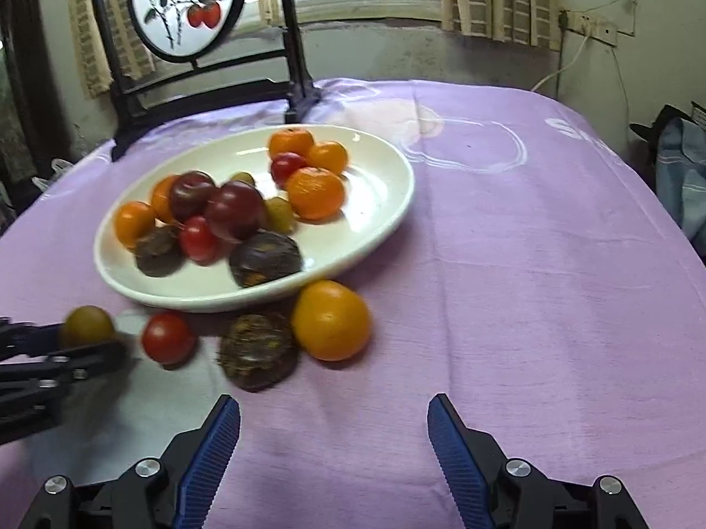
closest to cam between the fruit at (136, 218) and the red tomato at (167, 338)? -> The red tomato
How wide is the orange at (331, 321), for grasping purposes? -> Approx. 39 mm
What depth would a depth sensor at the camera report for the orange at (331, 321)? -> Approx. 155 mm
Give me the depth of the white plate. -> Approx. 266 mm
